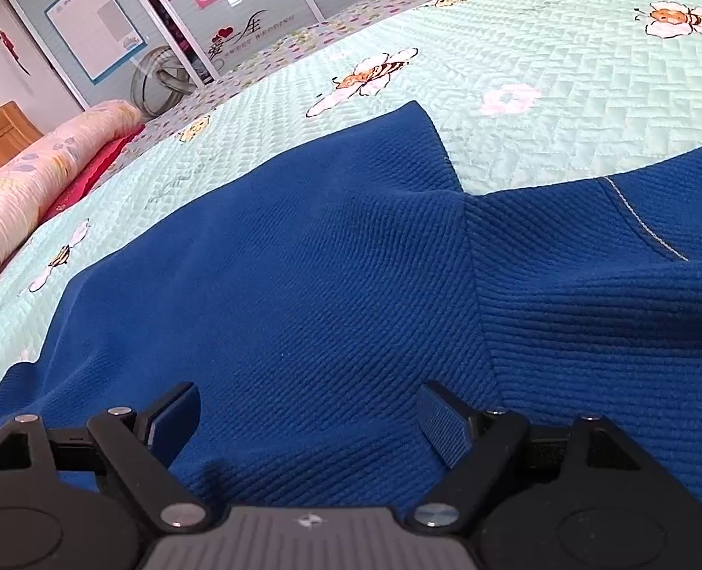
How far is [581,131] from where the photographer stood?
0.22 m

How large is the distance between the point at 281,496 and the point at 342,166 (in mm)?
186

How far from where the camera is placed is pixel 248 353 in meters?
0.18

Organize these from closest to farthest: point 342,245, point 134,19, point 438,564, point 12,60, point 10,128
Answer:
point 438,564 < point 342,245 < point 10,128 < point 12,60 < point 134,19

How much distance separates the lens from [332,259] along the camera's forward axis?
21.0 cm

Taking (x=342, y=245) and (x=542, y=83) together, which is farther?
(x=542, y=83)

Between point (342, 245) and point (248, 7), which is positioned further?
point (248, 7)

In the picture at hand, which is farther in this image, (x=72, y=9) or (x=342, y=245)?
(x=72, y=9)

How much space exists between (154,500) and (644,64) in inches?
15.00

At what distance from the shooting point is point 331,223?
0.23 metres

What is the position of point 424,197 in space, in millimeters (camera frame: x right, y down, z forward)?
(33, -39, 189)

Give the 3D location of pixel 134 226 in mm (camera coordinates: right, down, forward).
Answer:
(-283, -78, 515)

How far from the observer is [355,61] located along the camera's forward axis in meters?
0.61

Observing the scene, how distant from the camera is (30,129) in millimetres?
1449

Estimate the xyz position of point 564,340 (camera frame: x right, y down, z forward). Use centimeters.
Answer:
(7.2, 1.8, 13.3)

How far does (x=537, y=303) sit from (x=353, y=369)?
73 millimetres

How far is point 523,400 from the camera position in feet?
0.42

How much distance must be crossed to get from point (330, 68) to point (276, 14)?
186.6 cm

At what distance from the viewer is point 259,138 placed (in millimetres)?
510

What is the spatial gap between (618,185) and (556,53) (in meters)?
0.23

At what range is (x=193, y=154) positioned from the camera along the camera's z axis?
62.7 cm

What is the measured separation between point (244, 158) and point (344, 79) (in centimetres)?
18.5

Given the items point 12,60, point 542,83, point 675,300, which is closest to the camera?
point 675,300
